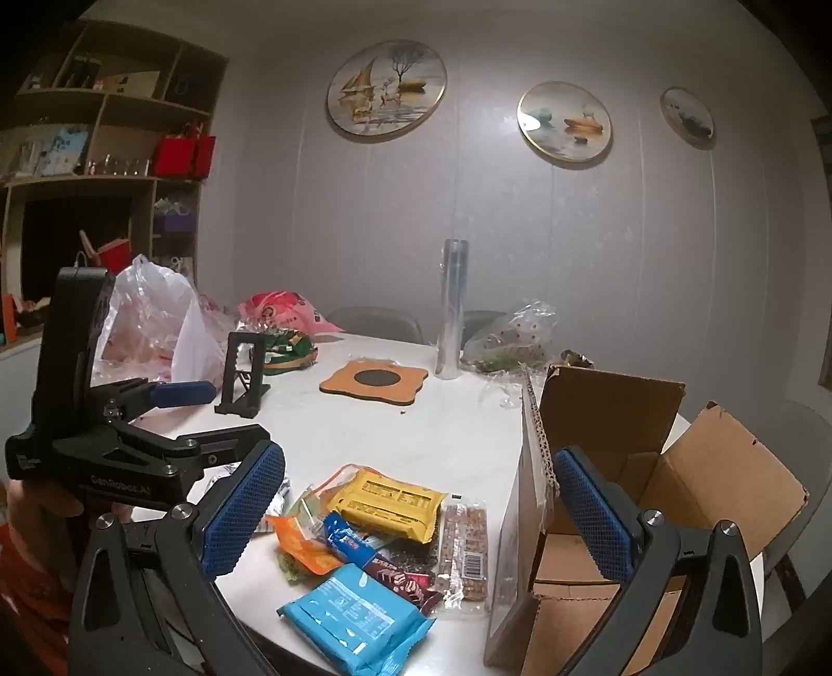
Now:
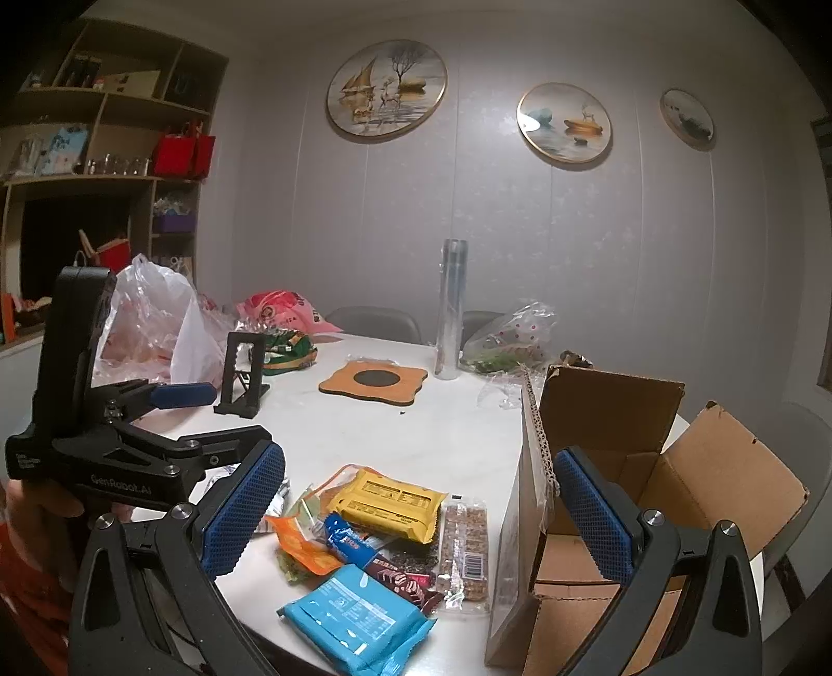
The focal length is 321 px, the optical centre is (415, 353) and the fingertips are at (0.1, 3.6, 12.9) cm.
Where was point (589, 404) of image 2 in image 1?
[591, 402]
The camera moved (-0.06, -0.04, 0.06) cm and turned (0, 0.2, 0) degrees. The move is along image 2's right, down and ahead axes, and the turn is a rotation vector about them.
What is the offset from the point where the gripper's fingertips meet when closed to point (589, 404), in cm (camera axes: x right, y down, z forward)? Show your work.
In image 1: (591, 402)
Lens distortion: too large to triangulate
Depth by eye ~ 22.3 cm
Right of the camera ~ 13.7 cm
Down from the camera ~ 4.0 cm
Offset = (right, down, depth) - fingertips = (13.7, 4.0, 22.3) - (0.1, 3.6, 12.9) = (13.6, 0.4, 9.4) cm
Between the fingers? no
